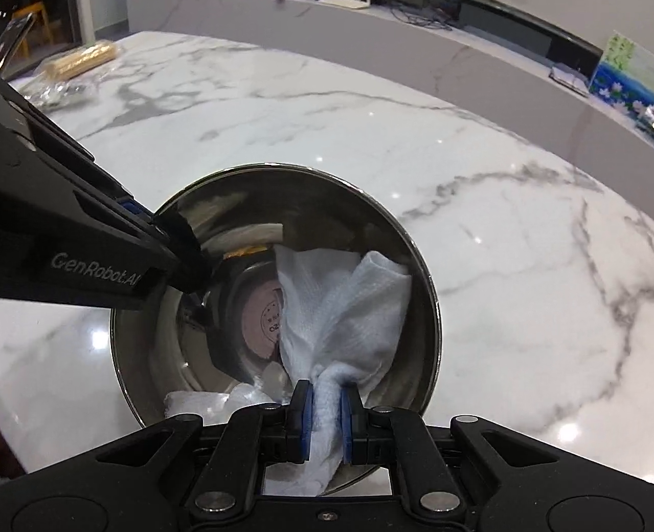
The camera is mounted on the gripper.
Operator: Work out how far the spot at 615,414 is from the spot at 293,45. In metres, please.
Robot: Approx. 1.798m.
Operator: Could you estimate how far the spot at 615,414 is from the camera, in metres?
Robot: Approx. 0.207m.
Operator: The spot at 626,172 — depth, in metres?
Robot: Approx. 1.055m.
Operator: The spot at 493,301 — depth, in metres?
Robot: Approx. 0.263m.
Operator: Length of the straight line joining the spot at 411,200 and the spot at 340,286, in metres?
Robot: Approx. 0.208m.
